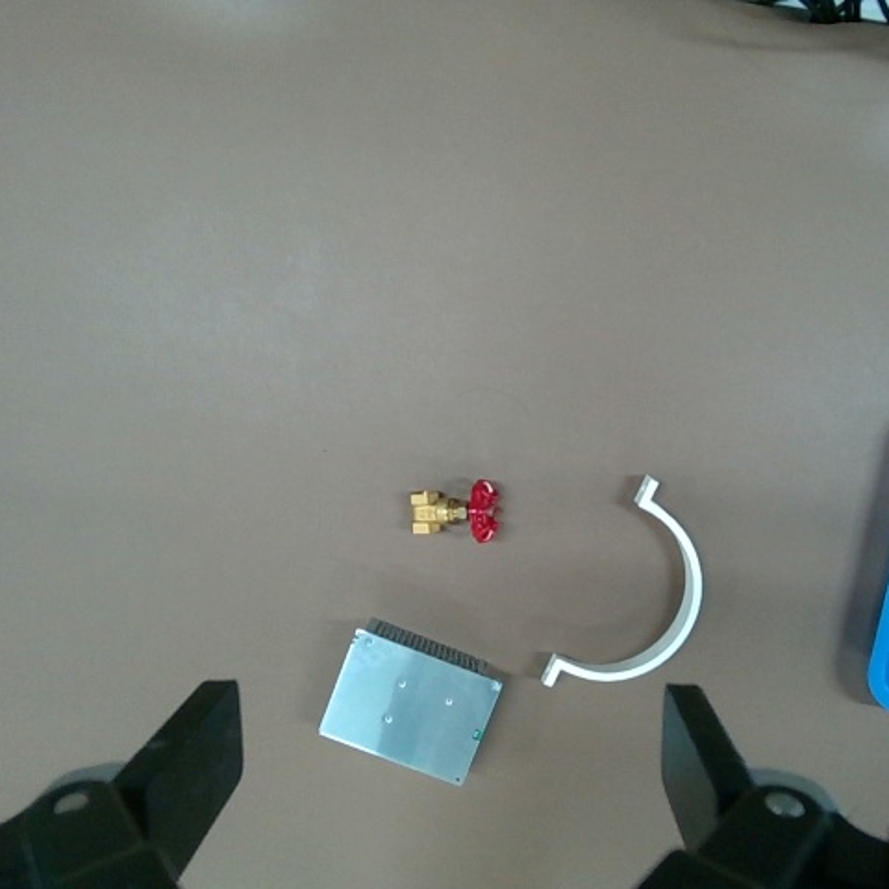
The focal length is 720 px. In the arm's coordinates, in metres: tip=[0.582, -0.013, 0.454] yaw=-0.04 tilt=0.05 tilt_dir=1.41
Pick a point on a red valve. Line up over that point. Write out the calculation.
Red valve: at (484, 499)
Going straight down, the gripper lands at: (482, 509)
Offset right in the picture ≈ 0.003 m
Offset up in the picture ≈ 0.008 m
Picture right, in the arm's axes = (cos(yaw), sin(yaw)) = (cos(-0.04), sin(-0.04)) = (0.999, -0.040)
Picture up, in the arm's axes = (-sin(yaw), cos(yaw)) = (0.040, 0.999)
Move = offset right × picture right + offset up × picture up = 0.003 × (0.999, -0.040) + 0.008 × (0.040, 0.999) = (0.003, 0.008) m
New position = tip + move = (0.582, -0.013) + (0.003, 0.008) = (0.585, -0.005) m
Length of the move = √(0.003² + 0.008²) = 0.009 m
Already lined up (within 0.02 m)? 0.009 < 0.02, so yes
